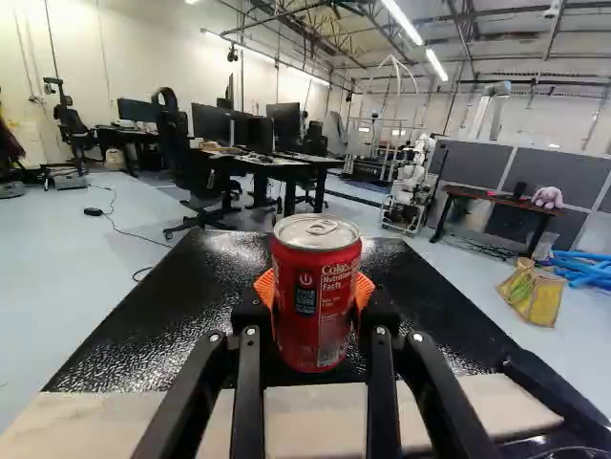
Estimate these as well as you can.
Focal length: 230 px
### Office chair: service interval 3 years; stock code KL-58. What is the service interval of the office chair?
3 years

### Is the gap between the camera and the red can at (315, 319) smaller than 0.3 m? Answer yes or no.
Yes

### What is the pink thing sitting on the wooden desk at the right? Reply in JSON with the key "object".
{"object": "stuffed toy"}

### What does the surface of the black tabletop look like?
It has a glossy, pebbled texture that catches the light.

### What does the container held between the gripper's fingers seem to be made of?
Metal, probably aluminium

